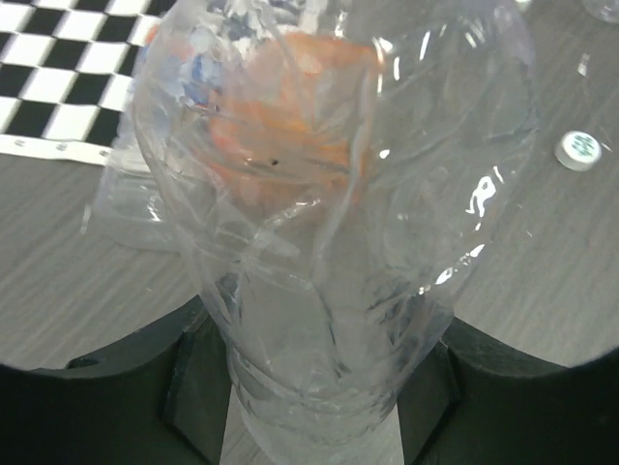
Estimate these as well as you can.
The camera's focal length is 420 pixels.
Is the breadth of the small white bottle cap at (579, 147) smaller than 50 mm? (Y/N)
Y
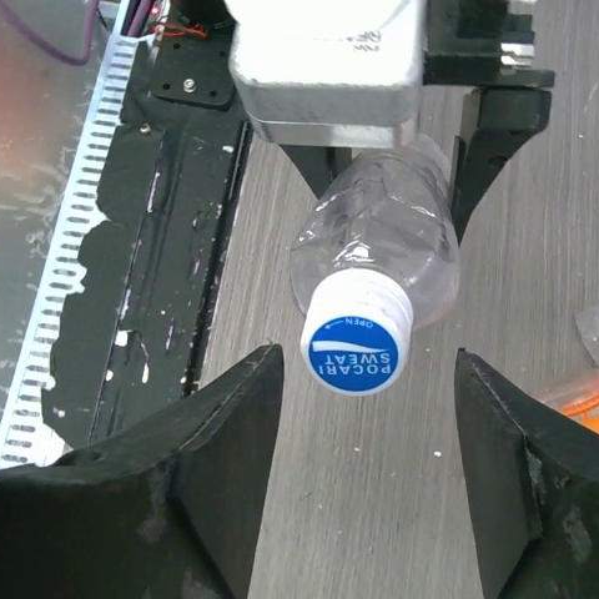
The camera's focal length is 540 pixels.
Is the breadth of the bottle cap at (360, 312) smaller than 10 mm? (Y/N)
N
